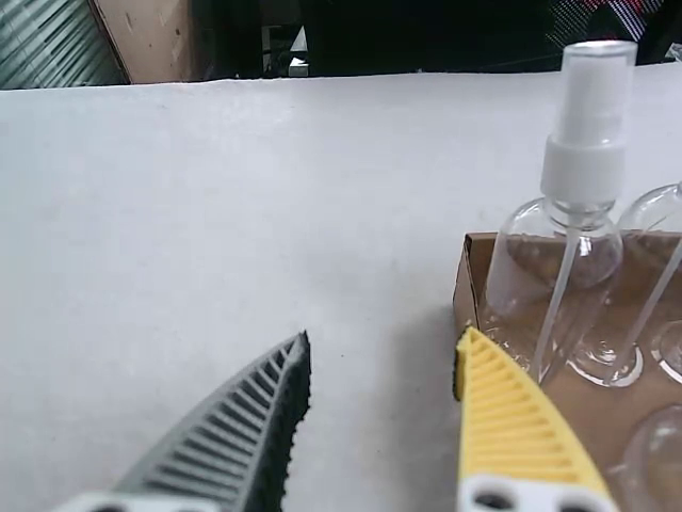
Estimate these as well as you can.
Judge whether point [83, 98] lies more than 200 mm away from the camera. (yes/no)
Yes
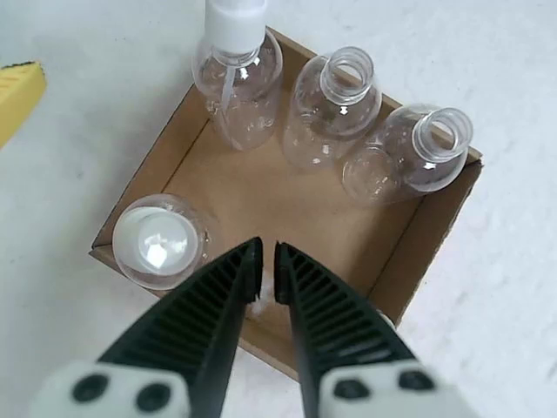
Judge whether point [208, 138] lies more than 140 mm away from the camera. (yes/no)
Yes
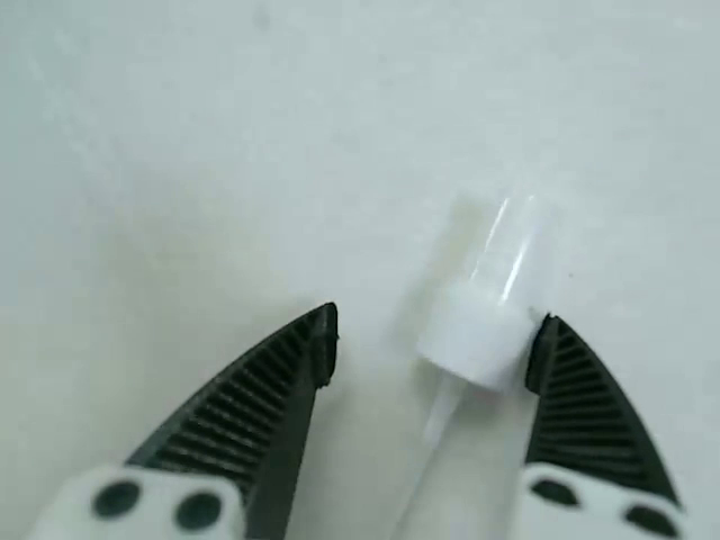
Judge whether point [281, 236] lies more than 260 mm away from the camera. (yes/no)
No
